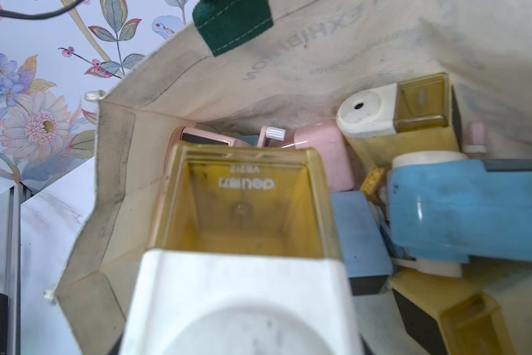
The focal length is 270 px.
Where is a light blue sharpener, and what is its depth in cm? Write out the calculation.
Location: (481, 207)
Edge pixels: (478, 160), (478, 255)
Apparent size = 255 - 160 = 95 px
True size ~ 5.4 cm
Distance from the camera = focal length * true size / apparent size = 270 * 5.4 / 95 = 15.3 cm
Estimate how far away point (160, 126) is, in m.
0.205
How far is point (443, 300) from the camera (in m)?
0.173
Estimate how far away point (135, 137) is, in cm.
18.0
